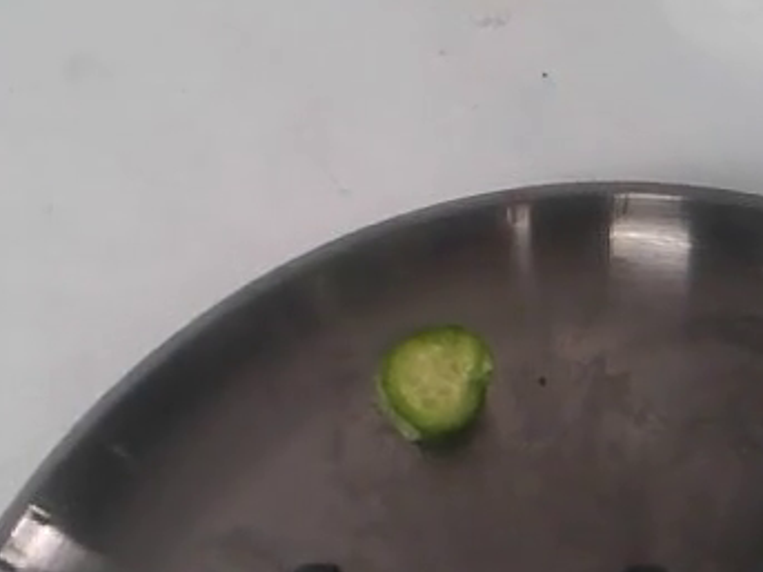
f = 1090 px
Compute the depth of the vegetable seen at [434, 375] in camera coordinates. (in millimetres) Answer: Somewhere near 217 mm.
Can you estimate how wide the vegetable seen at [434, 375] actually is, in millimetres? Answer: Somewhere near 22 mm.
